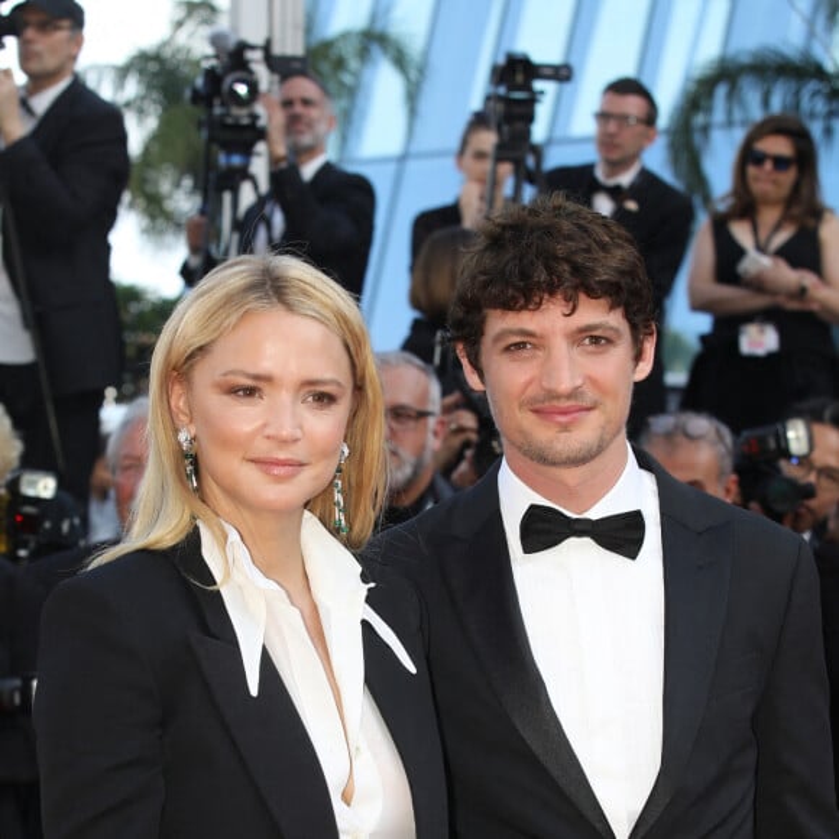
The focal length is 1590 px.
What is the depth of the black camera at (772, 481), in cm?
464.5
